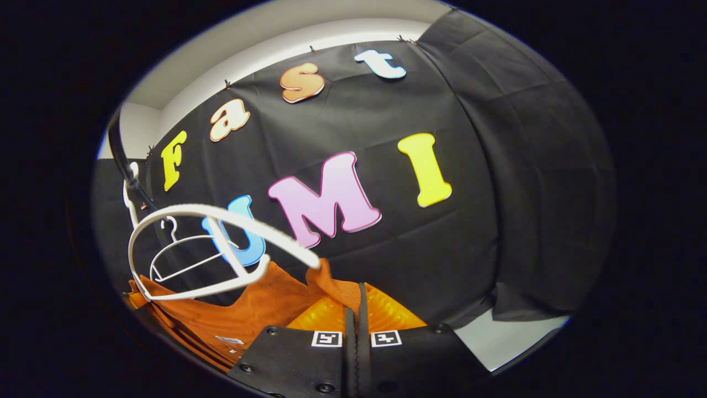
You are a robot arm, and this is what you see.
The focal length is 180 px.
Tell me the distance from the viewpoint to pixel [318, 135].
60.0 centimeters.
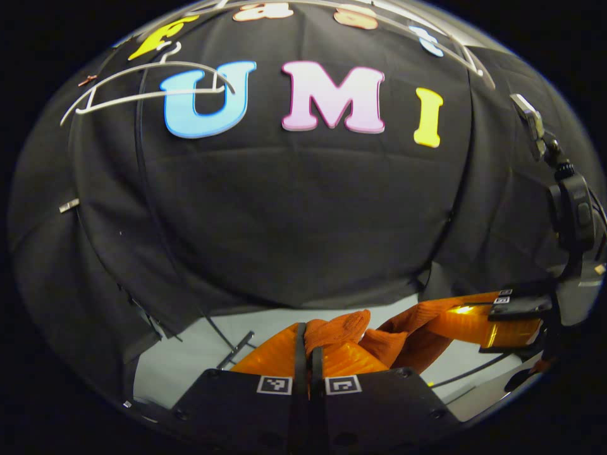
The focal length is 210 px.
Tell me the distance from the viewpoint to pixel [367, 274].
91.6 centimeters.
